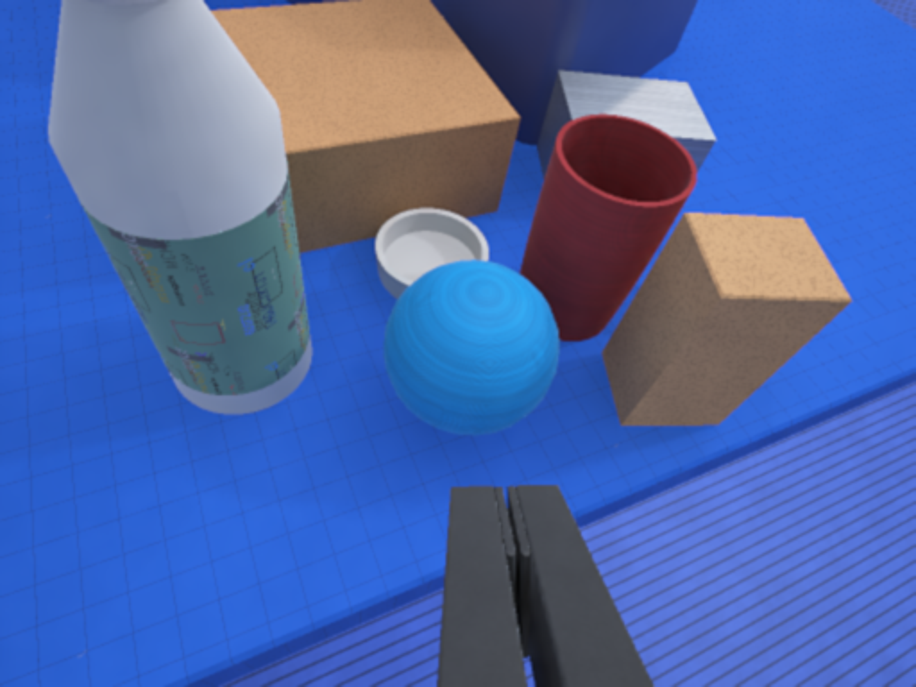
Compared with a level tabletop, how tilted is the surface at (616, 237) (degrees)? 89
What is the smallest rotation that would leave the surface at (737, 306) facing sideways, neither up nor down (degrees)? 1
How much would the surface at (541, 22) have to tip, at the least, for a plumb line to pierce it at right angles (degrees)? 90
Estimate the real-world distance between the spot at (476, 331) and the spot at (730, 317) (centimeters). 8.2
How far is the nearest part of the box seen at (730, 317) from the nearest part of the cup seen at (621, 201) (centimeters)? 0.6
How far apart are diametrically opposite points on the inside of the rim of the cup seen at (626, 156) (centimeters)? 5.0
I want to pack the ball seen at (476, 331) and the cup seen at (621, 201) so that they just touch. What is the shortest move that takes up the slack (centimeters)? 1.6
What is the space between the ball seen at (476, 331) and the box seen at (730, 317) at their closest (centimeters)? 3.5
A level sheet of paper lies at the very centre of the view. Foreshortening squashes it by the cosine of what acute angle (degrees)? 36
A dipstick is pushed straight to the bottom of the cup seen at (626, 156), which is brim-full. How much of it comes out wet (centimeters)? 7.8
